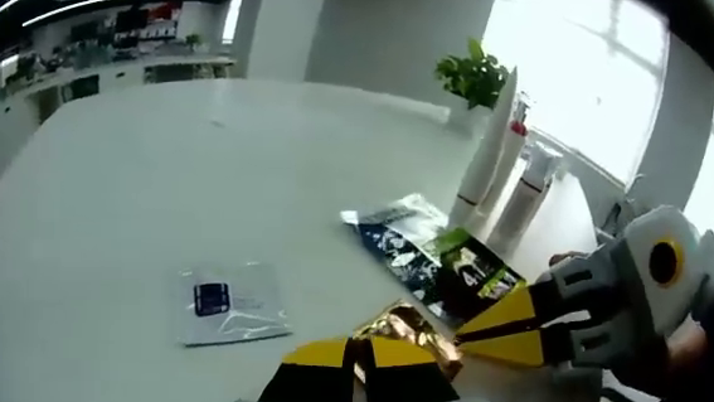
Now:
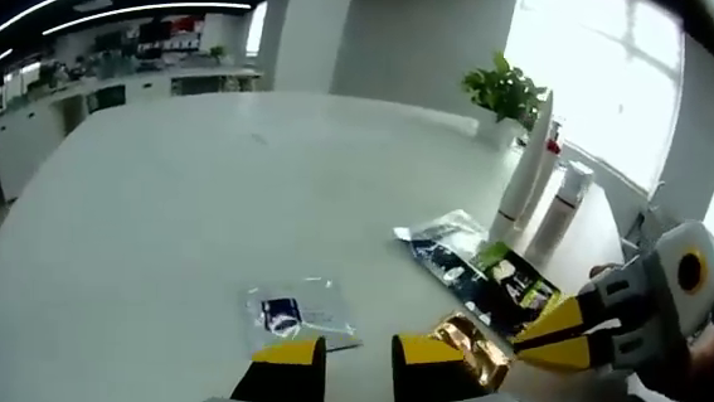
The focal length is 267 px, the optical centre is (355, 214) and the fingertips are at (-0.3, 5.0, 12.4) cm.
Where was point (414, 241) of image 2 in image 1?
[362, 225]
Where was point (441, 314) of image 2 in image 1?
[385, 303]
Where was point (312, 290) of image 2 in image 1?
[245, 275]
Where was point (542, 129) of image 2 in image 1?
[505, 106]
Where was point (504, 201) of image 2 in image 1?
[464, 183]
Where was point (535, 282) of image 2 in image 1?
[498, 271]
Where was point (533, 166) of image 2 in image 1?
[495, 147]
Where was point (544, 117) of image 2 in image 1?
[507, 94]
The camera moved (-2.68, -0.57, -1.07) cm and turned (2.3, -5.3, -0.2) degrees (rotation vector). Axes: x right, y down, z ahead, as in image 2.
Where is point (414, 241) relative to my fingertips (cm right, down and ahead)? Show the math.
Match in image 1: (362, 225)
Lens distortion: small
Without the rotation = (362, 225) rotated by (-2.3, 5.3, 0.2) degrees = (387, 236)
Shift in x = 387 - 414 = -27 px
Pixels from centre = 387 - 355 = 32 px
Depth = (focal length * move right - pixels from centre * move ahead) / shift = (267 * (-2.68) - 32 * (-1.07)) / (-27) = (-715.56 - (-34.24)) / (-27) = -681.32 / (-27) = 25.2 cm
Right of the camera: about 5.8 cm
Down from the camera: about 2.6 cm
Offset = (right, down, depth) - fingertips = (5.8, 2.6, 25.2) - (-0.3, 5.0, 12.4) = (6.1, -2.4, 12.8) cm
Would closing now pinch that exact spot? no
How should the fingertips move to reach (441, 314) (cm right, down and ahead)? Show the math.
Match in image 1: (385, 303)
Lens distortion: too large to triangulate
Depth: about 17.9 cm
Right of the camera: about 6.3 cm
Down from the camera: about 7.3 cm
Offset = (right, down, depth) - fingertips = (6.3, 7.3, 17.9) - (-0.3, 5.0, 12.4) = (6.6, 2.3, 5.5) cm
Would closing now pinch that exact spot? no
